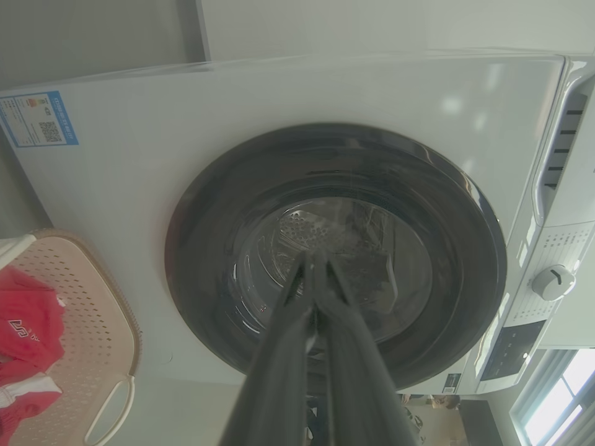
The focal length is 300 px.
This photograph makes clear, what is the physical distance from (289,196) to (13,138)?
418mm

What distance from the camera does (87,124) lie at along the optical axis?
42.8 centimetres

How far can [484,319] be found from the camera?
1.336 feet

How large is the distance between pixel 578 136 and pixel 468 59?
0.17m

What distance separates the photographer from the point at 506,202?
0.38 m

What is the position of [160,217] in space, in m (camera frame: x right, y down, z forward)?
(-0.205, -0.007, 0.479)

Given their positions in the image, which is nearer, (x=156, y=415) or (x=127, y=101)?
(x=127, y=101)

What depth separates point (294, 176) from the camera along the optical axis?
38.7cm

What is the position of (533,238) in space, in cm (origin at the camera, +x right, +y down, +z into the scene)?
(33.2, 2.1, 40.1)

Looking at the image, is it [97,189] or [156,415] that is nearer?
[97,189]

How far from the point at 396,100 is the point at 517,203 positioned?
21.2 cm

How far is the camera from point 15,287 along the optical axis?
0.45 metres

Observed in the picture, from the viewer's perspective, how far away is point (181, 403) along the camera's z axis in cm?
97.4

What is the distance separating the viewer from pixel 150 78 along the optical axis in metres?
0.38

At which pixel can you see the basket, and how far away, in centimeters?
(103, 347), 55.0 centimeters

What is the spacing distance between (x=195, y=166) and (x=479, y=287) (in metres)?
0.41

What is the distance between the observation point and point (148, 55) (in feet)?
2.77

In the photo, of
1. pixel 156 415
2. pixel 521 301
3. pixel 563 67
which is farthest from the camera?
pixel 156 415
